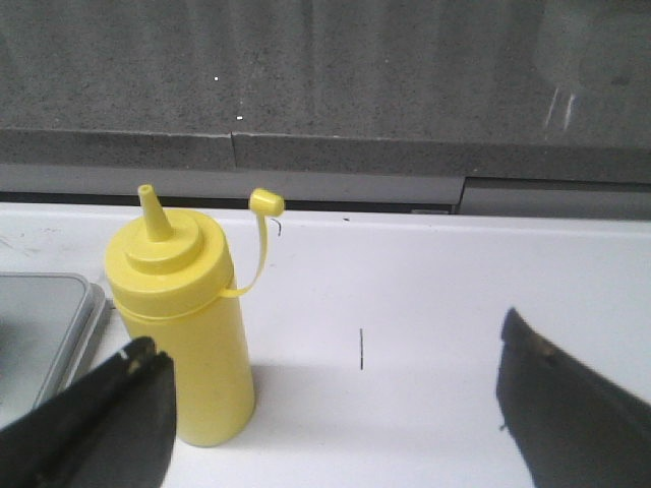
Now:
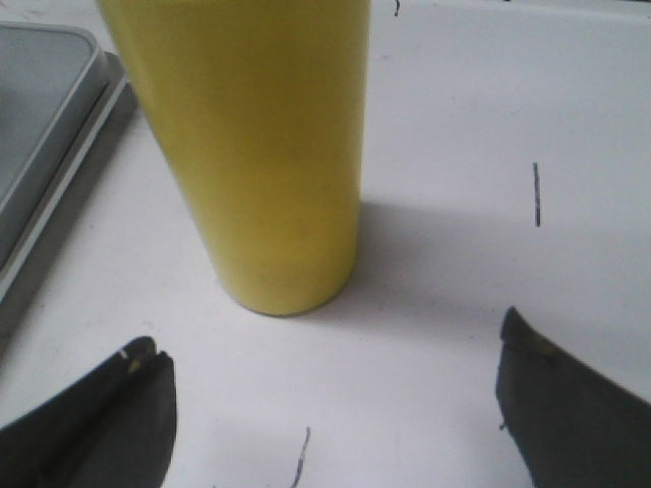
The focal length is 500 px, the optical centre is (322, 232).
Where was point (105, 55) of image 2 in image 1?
[91, 286]
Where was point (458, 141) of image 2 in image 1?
[316, 318]
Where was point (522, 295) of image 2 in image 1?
[352, 414]
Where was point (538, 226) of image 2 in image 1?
[361, 369]
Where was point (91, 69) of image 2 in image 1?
[85, 301]
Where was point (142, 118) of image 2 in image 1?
[116, 322]
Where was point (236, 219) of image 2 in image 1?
[181, 395]
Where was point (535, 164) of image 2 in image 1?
[361, 329]
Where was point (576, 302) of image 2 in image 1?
[380, 414]
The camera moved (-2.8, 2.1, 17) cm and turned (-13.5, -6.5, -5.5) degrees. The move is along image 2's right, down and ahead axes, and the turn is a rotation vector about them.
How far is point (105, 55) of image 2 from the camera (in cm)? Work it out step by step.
Same point in image 1: (91, 286)
Lens distortion: small
With the camera's turn undone = (91, 286) rotated by (13.5, 6.5, 5.5) degrees = (157, 149)
Parallax in y = 149 - 55 = 94 px
Pixels from centre = 149 - 232 = -83 px
Depth = (focal length * move down - pixels from centre * move ahead) / parallax = (500 * 2.1 - (-83) * 17) / 94 = (1050 - (-1411)) / 94 = 2461 / 94 = 26.2 cm
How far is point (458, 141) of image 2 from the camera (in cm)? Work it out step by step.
Same point in image 1: (316, 318)
Lens distortion: small
With the camera's turn undone = (316, 318) rotated by (13.5, 6.5, 5.5) degrees = (370, 201)
Parallax in x = 370 - 458 = -88 px
Pixels from centre = 370 - 322 = 48 px
Depth = (focal length * move right - pixels from centre * move ahead) / parallax = (500 * (-2.8) - 48 * 17) / (-88) = (-1400 - 816) / (-88) = -2216 / (-88) = 25.2 cm
